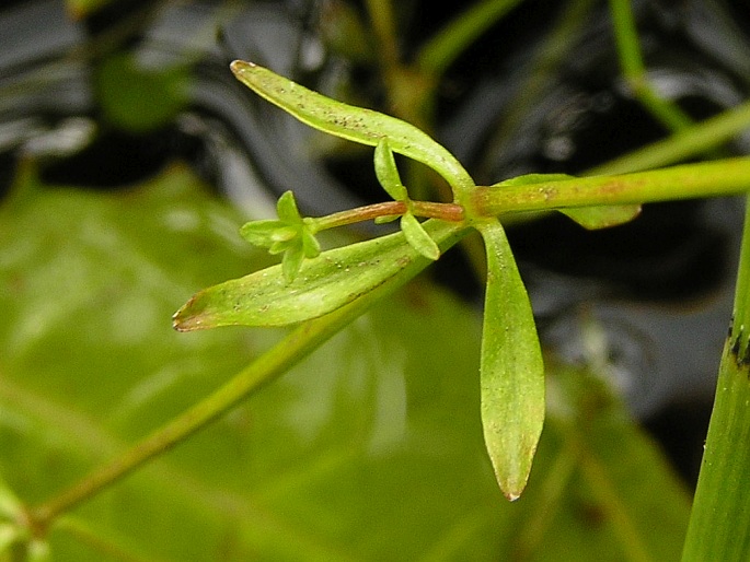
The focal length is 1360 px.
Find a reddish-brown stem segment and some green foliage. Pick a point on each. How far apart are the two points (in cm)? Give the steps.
Reddish-brown stem segment: pixel (391, 211), depth: about 6.4 cm
Green foliage: pixel (510, 369), depth: about 6.7 cm
Difference across the image: about 1.0 cm
Depth difference = 6.7 - 6.4 = 0.3 cm
Total distance = sqrt(difference across the image^2 + depth difference^2) = sqrt(1.0^2 + 0.3^2) = 1.0 cm
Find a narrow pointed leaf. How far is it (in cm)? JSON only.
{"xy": [310, 284], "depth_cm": 6.6}
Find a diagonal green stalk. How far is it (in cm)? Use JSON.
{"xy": [229, 393], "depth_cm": 7.4}
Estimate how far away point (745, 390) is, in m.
0.06
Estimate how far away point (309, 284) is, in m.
0.07
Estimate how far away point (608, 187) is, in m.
0.06
